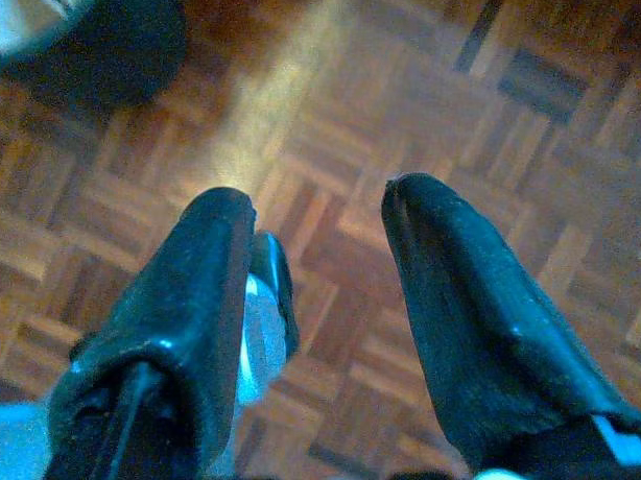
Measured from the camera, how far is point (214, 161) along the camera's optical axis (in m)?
0.659

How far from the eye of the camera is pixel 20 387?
27.59 inches

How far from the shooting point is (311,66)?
0.645 metres

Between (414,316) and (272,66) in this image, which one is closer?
(414,316)

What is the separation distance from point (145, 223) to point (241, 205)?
0.637m

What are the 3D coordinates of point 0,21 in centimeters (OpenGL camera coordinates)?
(-36.8, 25.2, -48.1)

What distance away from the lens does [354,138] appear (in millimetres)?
658

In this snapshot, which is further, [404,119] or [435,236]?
[404,119]

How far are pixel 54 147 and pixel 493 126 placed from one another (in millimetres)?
692

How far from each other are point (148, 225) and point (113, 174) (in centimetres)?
9.8

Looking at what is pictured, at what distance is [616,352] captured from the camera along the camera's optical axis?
2.339 feet

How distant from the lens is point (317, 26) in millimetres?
639

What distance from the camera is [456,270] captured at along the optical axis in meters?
0.065

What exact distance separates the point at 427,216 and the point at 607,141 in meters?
0.749

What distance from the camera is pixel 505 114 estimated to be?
0.660 m

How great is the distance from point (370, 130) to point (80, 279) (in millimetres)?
520

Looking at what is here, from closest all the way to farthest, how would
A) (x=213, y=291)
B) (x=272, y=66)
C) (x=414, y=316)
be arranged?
(x=213, y=291) < (x=414, y=316) < (x=272, y=66)

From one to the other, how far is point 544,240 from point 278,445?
55.6 centimetres

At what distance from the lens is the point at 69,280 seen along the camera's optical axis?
0.680 meters

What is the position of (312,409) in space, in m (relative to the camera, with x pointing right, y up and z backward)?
(-0.013, -0.281, -0.705)

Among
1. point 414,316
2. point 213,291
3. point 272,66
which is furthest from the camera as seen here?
point 272,66

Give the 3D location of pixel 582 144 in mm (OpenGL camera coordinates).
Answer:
(414, 151, -668)

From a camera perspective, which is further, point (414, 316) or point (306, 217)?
point (306, 217)
